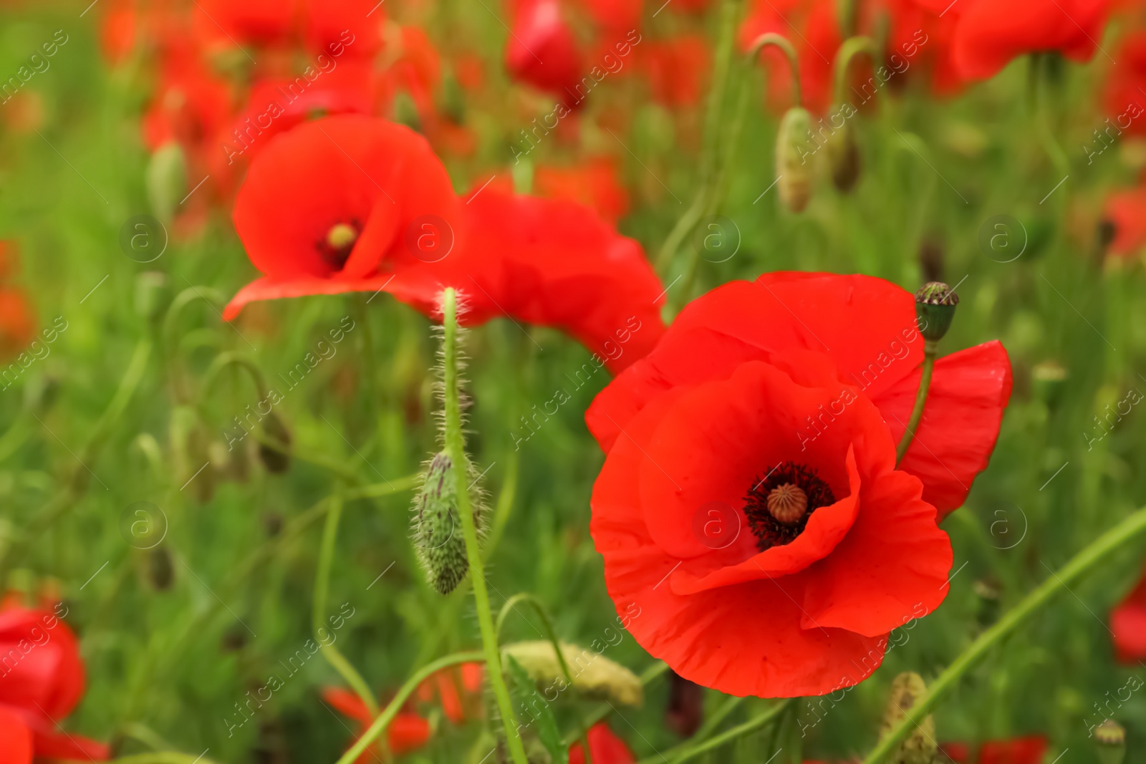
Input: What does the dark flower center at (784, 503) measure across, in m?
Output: 0.014 metres
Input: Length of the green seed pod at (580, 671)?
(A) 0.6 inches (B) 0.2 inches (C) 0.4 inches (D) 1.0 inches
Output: D
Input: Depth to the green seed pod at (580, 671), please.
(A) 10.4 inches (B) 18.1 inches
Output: A
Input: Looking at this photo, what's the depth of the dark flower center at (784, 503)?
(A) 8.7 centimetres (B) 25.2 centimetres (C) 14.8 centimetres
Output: B
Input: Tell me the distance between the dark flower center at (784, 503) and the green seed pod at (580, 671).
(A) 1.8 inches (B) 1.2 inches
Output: A
